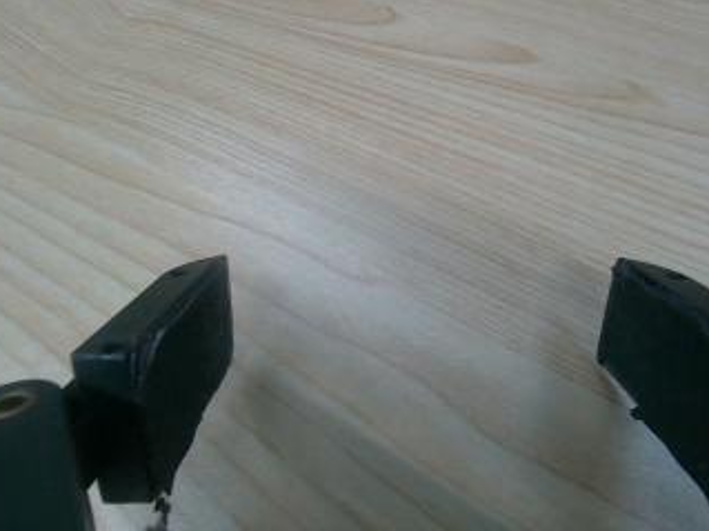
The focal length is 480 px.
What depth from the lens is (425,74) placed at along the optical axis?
153 mm

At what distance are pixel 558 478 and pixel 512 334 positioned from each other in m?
0.031

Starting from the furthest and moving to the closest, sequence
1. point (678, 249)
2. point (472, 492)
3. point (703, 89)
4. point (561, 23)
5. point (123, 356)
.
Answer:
point (561, 23)
point (703, 89)
point (678, 249)
point (472, 492)
point (123, 356)

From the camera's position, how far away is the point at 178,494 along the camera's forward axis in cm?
9.7

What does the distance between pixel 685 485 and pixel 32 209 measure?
0.172 meters

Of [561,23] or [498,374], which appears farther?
[561,23]

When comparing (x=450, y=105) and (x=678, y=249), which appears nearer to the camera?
(x=678, y=249)

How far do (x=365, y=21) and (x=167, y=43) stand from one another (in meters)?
0.070

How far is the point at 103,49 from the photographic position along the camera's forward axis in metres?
0.173

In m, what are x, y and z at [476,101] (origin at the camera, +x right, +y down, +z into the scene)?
(0.037, -0.050, 0.146)

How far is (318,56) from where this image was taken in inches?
6.34

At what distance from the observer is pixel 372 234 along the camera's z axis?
125mm

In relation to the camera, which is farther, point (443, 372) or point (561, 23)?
point (561, 23)

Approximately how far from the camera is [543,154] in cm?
13.4

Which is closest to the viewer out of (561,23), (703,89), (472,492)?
(472,492)

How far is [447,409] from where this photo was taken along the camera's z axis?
100mm

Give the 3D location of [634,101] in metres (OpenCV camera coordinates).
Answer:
(0.084, -0.049, 0.141)

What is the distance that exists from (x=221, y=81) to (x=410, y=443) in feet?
0.416

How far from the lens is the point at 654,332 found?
75mm

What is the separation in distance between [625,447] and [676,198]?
0.069 metres

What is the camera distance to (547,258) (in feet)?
0.385

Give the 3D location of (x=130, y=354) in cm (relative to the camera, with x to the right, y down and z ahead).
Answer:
(-2.9, 1.1, 6.2)
